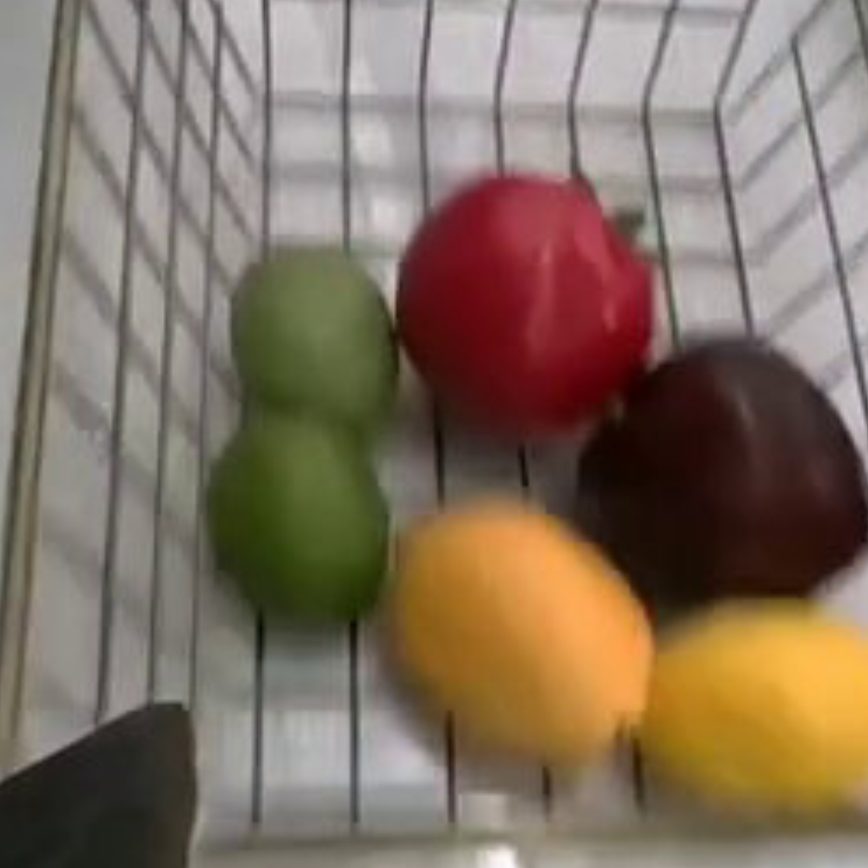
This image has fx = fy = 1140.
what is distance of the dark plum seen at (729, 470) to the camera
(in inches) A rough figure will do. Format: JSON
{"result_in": 11}

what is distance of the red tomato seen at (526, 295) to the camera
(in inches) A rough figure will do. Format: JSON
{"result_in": 11}

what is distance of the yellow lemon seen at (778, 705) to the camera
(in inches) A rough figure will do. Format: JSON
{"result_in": 10}

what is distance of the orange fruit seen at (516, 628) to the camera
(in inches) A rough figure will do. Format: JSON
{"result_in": 10}

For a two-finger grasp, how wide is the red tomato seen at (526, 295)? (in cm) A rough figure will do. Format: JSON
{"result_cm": 7}

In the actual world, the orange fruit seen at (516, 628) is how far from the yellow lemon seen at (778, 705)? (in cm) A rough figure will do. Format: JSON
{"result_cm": 6}

